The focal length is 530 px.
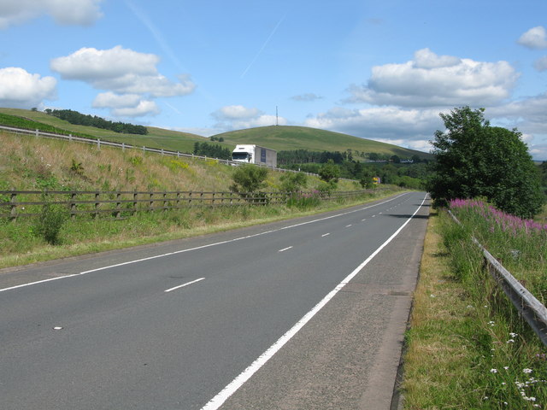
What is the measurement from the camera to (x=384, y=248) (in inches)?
745

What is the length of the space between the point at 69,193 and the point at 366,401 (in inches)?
699

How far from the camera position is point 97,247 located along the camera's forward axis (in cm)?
1672

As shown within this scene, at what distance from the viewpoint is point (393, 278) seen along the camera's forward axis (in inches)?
485

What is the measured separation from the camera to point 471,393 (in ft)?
15.4

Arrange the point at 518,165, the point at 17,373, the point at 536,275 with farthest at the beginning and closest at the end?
the point at 518,165, the point at 536,275, the point at 17,373

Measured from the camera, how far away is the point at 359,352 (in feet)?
21.6

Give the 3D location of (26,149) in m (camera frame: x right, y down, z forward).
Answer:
(-13.29, -2.96, 28.25)

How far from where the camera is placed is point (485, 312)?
7113mm

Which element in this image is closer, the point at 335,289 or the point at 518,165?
the point at 335,289

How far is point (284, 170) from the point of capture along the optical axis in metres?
77.2

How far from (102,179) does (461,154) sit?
26447 mm

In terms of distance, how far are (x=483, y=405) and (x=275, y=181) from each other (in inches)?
2357

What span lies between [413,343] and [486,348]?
91 cm

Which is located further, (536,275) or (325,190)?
(325,190)

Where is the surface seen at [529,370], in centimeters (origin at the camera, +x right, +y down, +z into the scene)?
(211, 136, 433)

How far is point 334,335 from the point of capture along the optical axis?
7320 millimetres

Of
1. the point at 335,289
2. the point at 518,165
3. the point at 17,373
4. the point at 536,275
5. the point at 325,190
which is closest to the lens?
the point at 17,373

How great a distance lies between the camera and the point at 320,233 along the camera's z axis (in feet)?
83.1

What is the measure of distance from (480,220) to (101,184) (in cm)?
2206

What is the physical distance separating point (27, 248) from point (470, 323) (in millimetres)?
12966

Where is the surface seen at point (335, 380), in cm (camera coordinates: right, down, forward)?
(65, 185, 554)

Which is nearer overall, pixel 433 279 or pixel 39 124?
pixel 433 279
